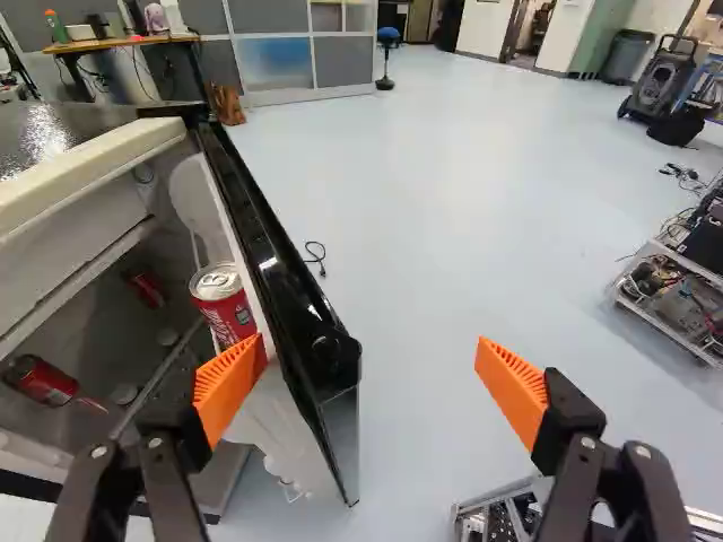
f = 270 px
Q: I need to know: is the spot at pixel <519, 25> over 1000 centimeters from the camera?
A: nope
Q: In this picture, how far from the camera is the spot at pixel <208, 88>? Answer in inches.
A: 99.5 inches
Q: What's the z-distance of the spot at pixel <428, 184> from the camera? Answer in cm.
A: 197.2 centimeters
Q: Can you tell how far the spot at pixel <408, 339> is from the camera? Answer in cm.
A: 105.9 centimeters
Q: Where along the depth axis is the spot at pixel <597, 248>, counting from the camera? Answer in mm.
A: 1528 millimeters
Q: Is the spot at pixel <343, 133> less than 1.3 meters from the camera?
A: nope
